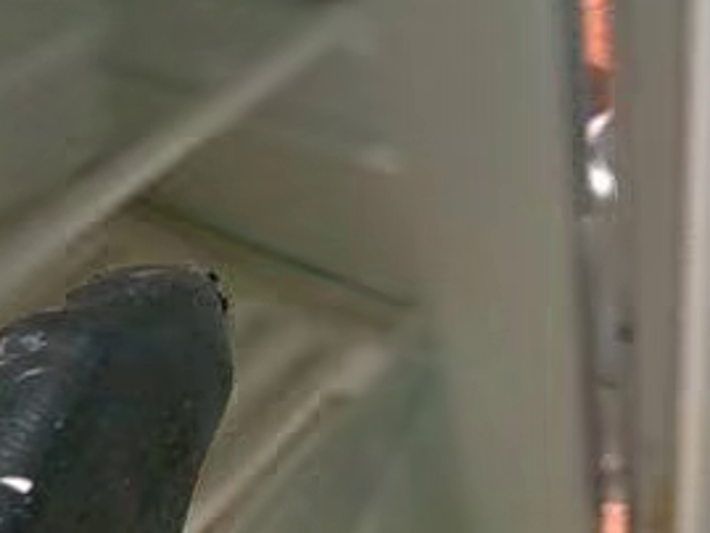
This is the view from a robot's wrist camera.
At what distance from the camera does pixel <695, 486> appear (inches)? 18.9
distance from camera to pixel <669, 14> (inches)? 14.0
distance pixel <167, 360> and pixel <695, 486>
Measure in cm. 43.8
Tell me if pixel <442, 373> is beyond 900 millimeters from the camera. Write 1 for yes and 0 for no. 0
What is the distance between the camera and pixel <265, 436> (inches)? 19.6
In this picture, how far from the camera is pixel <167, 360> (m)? 0.089
